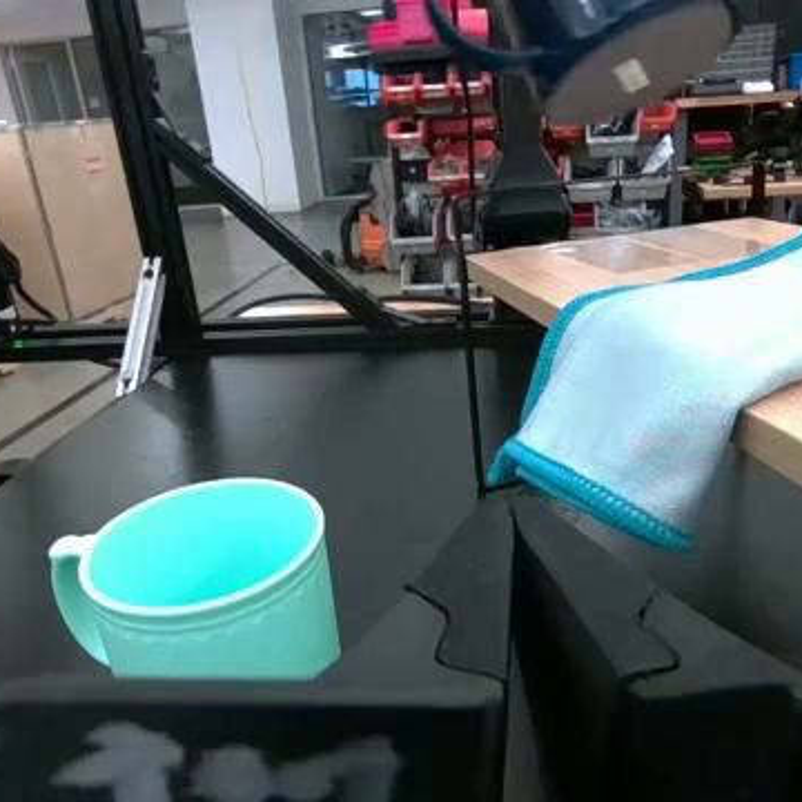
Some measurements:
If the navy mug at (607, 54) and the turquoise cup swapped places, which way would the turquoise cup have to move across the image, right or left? right
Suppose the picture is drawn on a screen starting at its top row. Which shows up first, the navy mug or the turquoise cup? the navy mug
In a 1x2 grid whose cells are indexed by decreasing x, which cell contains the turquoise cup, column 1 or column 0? column 1
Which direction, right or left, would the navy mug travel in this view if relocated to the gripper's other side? left
